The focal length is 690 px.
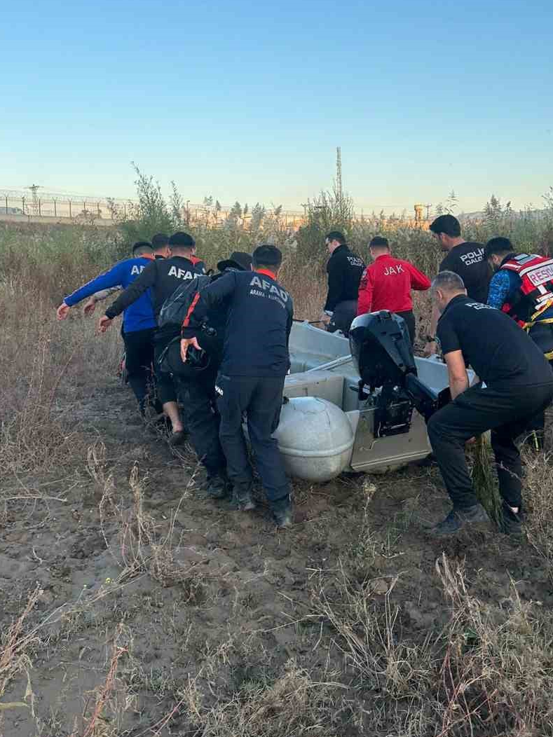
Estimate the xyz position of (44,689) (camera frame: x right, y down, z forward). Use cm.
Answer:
(-96, 131, 306)

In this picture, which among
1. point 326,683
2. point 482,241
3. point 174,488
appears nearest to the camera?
point 326,683

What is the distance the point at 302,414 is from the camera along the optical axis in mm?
4653

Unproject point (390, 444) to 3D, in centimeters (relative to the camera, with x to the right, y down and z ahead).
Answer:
(81, 53, 496)

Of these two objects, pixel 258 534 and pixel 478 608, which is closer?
pixel 478 608

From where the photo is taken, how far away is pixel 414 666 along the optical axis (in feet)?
10.3

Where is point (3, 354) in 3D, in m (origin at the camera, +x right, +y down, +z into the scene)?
(-2.73, -0.15, 7.07)

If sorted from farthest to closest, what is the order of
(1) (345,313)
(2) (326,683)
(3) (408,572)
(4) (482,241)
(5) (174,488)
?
(4) (482,241)
(1) (345,313)
(5) (174,488)
(3) (408,572)
(2) (326,683)

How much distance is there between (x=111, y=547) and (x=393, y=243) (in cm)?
1045

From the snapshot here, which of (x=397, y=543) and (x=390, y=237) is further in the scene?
(x=390, y=237)

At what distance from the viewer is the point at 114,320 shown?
1012cm

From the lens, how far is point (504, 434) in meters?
4.44

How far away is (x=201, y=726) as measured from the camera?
2848 millimetres

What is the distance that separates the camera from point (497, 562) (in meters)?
4.06

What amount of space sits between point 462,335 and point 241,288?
4.85ft

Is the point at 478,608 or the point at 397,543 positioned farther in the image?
the point at 397,543

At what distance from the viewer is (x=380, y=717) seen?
2.93 metres

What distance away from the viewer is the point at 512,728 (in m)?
2.83

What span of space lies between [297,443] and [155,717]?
198 centimetres

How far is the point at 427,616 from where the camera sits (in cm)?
359

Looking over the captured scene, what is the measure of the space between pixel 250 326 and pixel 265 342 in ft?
0.48

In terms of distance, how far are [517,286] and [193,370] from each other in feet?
7.98

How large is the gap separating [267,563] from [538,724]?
1.70 metres
